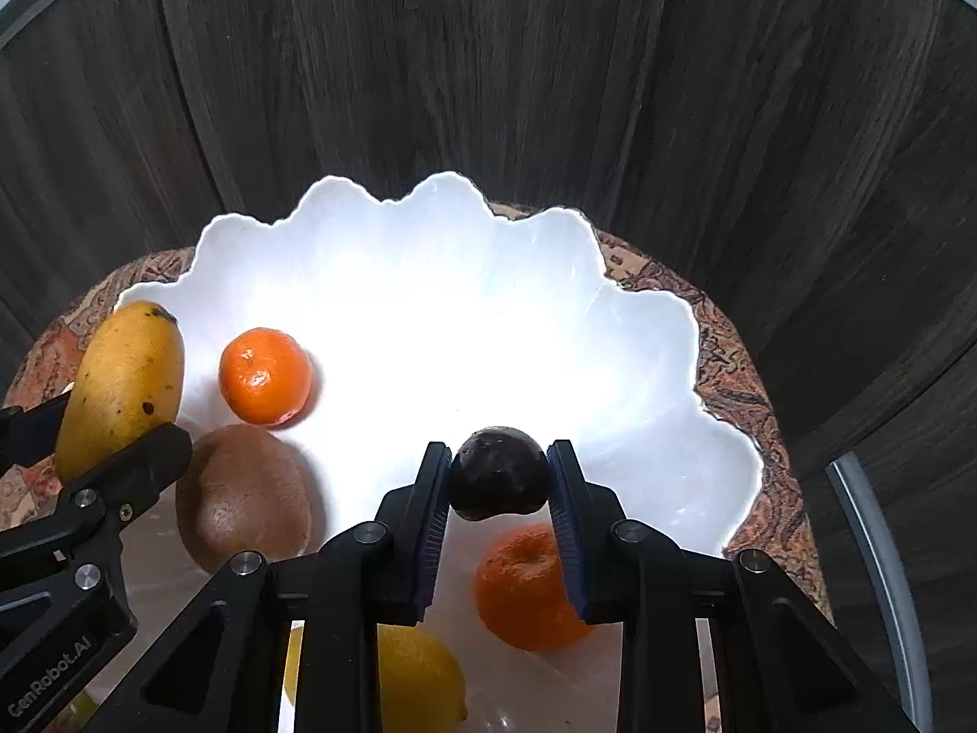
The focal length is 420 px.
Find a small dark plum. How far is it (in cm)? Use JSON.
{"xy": [500, 468], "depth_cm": 10.4}
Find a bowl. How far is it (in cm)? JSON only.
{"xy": [444, 318], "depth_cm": 20.3}
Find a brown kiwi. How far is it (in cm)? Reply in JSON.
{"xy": [244, 492], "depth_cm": 11.7}
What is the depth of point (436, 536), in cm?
8.8
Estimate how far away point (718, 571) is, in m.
0.066
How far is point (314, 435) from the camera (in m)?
0.181
